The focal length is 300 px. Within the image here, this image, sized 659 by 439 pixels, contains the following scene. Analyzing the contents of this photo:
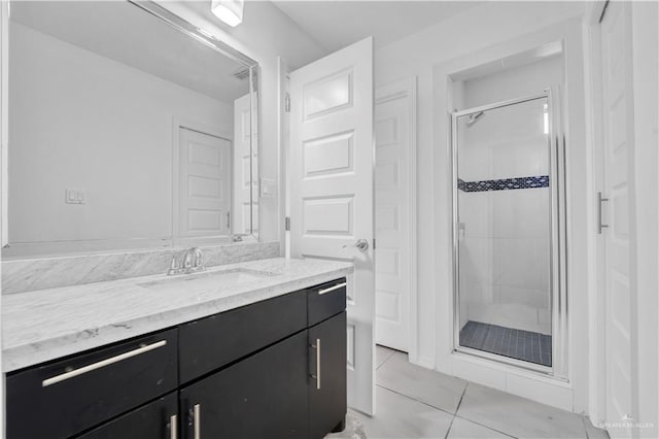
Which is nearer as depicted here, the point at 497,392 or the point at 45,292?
the point at 45,292

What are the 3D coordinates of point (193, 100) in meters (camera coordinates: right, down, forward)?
(-0.70, -0.61, 1.54)

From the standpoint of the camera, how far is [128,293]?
0.99m

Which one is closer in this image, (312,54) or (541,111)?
(541,111)

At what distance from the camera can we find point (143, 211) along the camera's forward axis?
4.42 feet

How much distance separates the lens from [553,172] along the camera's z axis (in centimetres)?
187

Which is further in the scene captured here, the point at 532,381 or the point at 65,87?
the point at 532,381

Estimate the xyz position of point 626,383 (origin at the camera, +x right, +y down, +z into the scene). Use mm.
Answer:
(1220, 674, 1229)

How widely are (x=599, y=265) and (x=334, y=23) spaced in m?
2.25

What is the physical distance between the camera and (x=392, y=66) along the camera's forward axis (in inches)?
95.7

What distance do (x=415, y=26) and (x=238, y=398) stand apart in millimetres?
2557

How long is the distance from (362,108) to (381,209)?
3.65ft

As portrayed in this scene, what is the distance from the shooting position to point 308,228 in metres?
1.95

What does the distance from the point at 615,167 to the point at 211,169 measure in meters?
1.95

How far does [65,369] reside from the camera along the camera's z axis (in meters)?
0.64

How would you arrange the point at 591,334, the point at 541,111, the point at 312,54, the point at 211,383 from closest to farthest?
the point at 211,383 < the point at 591,334 < the point at 541,111 < the point at 312,54

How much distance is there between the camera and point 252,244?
1820mm

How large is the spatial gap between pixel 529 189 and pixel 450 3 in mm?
1370

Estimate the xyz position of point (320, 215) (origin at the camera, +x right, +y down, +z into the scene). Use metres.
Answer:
(-0.05, -0.02, 1.88)

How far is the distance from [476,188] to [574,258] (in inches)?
31.2

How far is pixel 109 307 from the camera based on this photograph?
2.68 ft

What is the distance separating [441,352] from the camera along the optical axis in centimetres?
215

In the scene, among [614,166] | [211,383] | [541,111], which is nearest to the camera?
[211,383]
